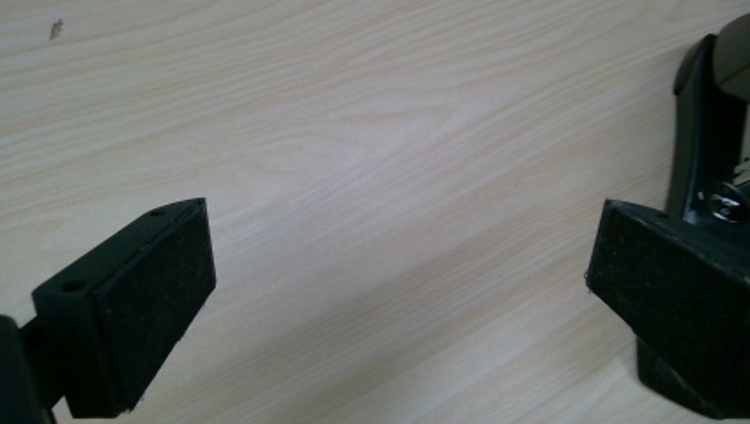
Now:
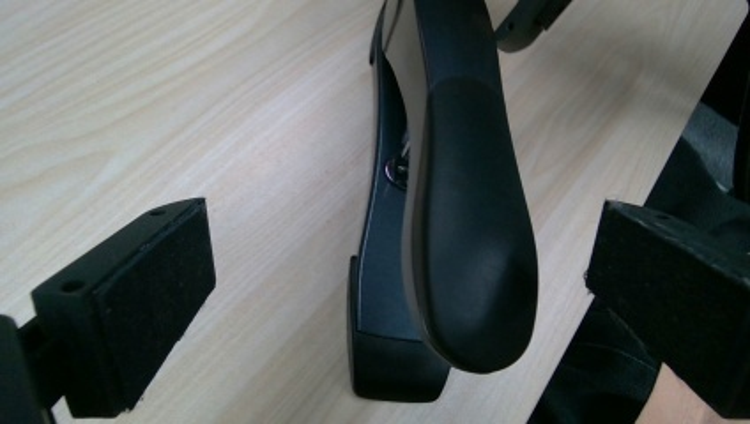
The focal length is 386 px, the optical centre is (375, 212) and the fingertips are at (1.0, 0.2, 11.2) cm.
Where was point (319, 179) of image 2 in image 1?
[620, 183]
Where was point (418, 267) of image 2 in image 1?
out of view
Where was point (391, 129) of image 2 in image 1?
[703, 159]
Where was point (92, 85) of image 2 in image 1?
[443, 52]
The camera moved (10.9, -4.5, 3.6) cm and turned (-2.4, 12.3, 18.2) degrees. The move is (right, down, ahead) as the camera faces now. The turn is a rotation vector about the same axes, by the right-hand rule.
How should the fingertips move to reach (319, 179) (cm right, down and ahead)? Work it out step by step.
In image 1: (620, 183)
Lens distortion: small
Without the rotation = (620, 183) rotated by (2.4, -12.3, -18.2) degrees = (498, 114)
Shift in x = 498 - 319 = 179 px
Pixels from centre = 498 - 375 = 123 px
Depth = (focal length · move right - pixels from centre · move ahead) / shift = (386 · 10.9 - 123 · 3.6) / 179 = (4207.4 - 442.8) / 179 = 3764.6 / 179 = 21.0 cm
Right of the camera = (x - centre x) · depth / focal length = (319 - 375) · 21.0 / 386 = -3.0 cm
Down from the camera = (y - centre y) · depth / focal length = (179 - 212) · 21.0 / 386 = -1.8 cm
Offset = (right, down, depth) - fingertips = (-3.0, -1.8, 21.0) - (1.0, 0.2, 11.2) = (-4.0, -2.0, 9.8) cm
Between the fingers? no
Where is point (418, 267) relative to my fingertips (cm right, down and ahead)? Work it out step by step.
In image 1: out of view, so can't triangulate
Depth by eye ≈ 9.6 cm
Right of the camera = (x - centre x) · depth / focal length = (418 - 375) · 9.6 / 386 = 1.1 cm
Down from the camera = (y - centre y) · depth / focal length = (267 - 212) · 9.6 / 386 = 1.4 cm
Offset = (right, down, depth) - fingertips = (1.1, 1.4, 9.6) - (1.0, 0.2, 11.2) = (0.1, 1.2, -1.6) cm
Between the fingers? yes
